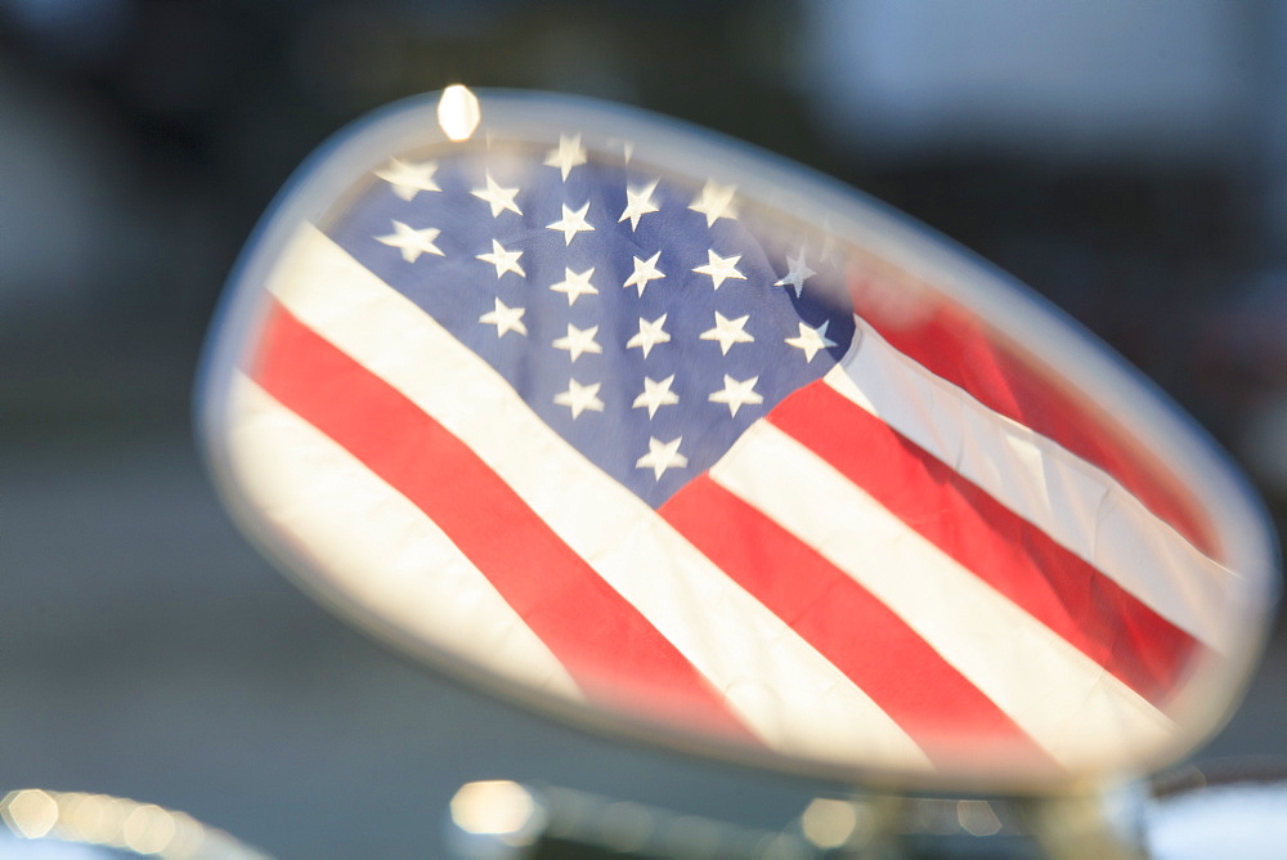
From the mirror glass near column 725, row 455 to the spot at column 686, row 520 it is 1.2 centimetres.
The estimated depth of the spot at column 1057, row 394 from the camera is 25.2 centimetres.
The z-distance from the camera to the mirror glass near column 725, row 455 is 25.3 centimetres.
